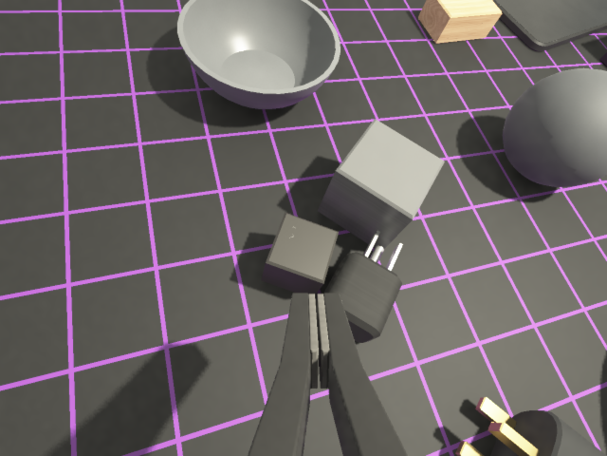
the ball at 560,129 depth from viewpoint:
0.20 meters
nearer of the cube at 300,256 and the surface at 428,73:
the cube at 300,256
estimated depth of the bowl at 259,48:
0.25 meters
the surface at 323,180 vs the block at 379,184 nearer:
the block at 379,184
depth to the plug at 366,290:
0.16 meters
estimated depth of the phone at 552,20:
0.33 meters
